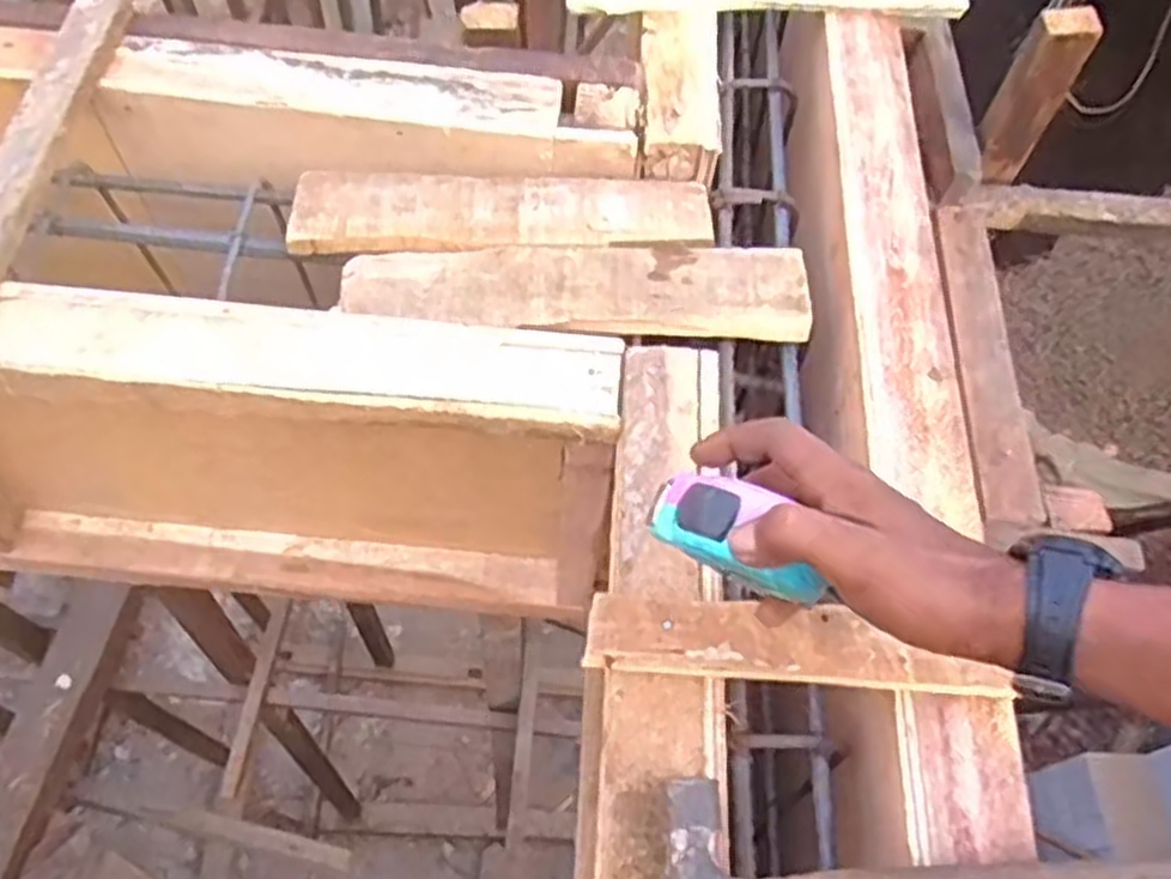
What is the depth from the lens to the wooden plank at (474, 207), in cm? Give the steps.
Edges: (290, 213), (711, 213)
Real span parallel to the image plane ≈ 33.5 cm
Span in pixels = 711 - 290 = 421 px
Focal length ≈ 900 px
Distance = focal length · real span / span in pixels = 900 · 33.5 / 421 = 71.6 cm
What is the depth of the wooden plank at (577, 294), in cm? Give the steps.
Edges: (340, 294), (810, 294)
Real span parallel to the image plane ≈ 35.4 cm
Span in pixels = 810 - 340 = 470 px
Distance = focal length · real span / span in pixels = 900 · 35.4 / 470 = 67.8 cm
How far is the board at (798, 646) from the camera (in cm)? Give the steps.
Edges: (586, 640), (1008, 673)
Real span parallel to the image plane ≈ 23.9 cm
Span in pixels = √((1008 - 586)² + (673 - 640)²) = 423 px
Distance = focal length · real span / span in pixels = 900 · 23.9 / 423 = 50.9 cm
